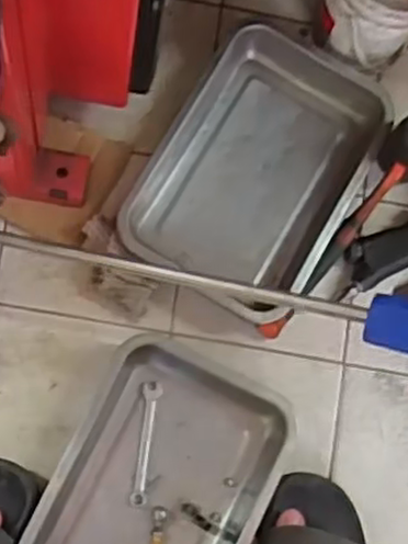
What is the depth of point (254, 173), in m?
0.835
